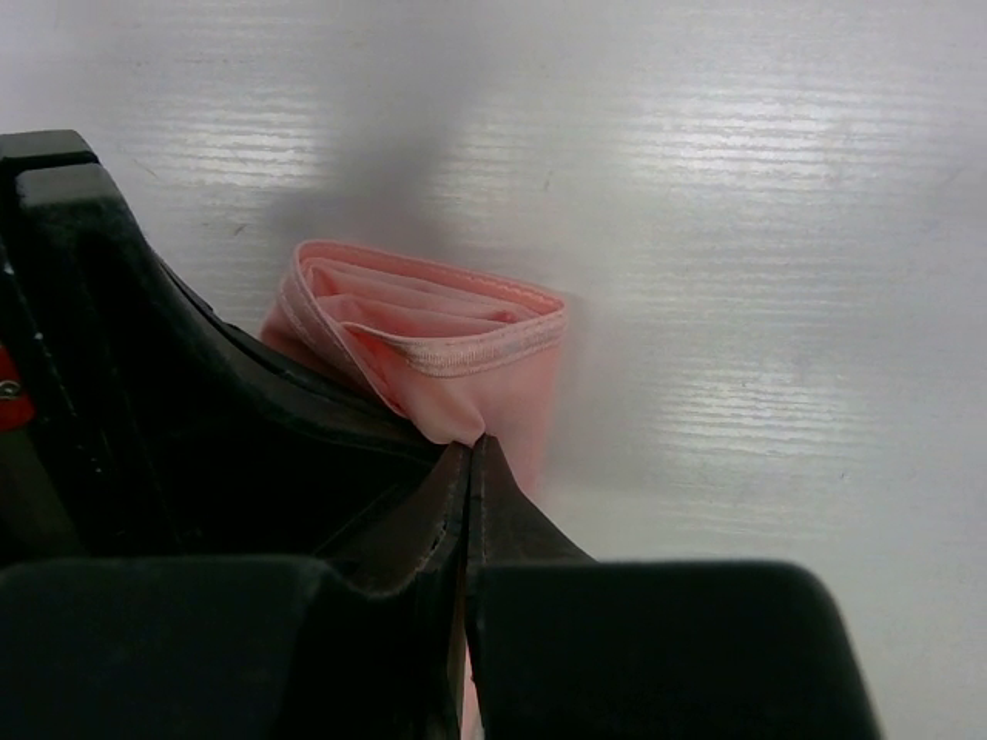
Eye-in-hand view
To pick up the salmon-pink napkin, how wide is it across? Measure in meters.
=> About 0.042 meters
What's your best estimate of how long the salmon-pink napkin is? Measure in meters.
=> About 0.073 meters
depth of the salmon-pink napkin
Measure in meters.
=> About 0.145 meters
